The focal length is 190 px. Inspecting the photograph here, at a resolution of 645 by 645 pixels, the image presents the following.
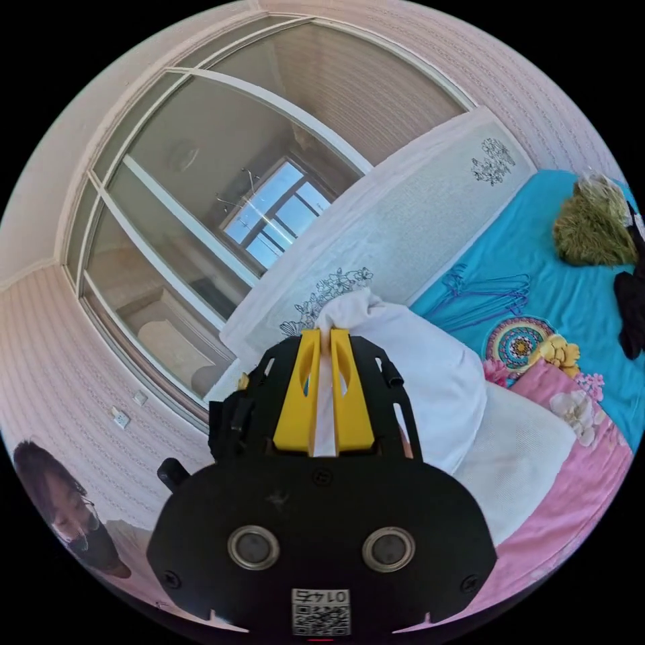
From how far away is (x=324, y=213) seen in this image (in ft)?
1.981

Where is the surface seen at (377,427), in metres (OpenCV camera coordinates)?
(0.020, 0.036, 0.062)

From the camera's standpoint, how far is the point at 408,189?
55.0 cm

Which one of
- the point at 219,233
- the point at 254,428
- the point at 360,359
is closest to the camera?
the point at 254,428

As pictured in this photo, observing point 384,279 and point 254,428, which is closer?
point 254,428

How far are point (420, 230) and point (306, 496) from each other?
2.600 ft

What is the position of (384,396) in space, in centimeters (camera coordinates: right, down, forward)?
(2.6, 2.8, 7.3)

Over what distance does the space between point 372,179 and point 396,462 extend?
799 millimetres

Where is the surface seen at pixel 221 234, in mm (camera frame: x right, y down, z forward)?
(-489, -456, 765)

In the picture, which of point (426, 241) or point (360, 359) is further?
point (426, 241)

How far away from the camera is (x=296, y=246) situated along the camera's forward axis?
2.141ft

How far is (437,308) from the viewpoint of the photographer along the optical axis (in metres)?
0.610

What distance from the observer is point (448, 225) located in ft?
1.897

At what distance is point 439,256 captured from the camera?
0.624 metres

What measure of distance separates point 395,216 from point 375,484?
760 millimetres

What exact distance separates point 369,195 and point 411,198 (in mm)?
164

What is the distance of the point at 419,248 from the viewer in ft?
2.041

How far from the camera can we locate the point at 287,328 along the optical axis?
30.15 inches

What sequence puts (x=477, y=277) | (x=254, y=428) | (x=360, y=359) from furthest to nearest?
(x=477, y=277), (x=360, y=359), (x=254, y=428)

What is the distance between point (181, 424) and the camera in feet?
4.472

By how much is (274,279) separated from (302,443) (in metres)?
0.716

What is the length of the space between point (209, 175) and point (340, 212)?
69.8cm

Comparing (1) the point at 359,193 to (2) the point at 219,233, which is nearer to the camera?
(1) the point at 359,193
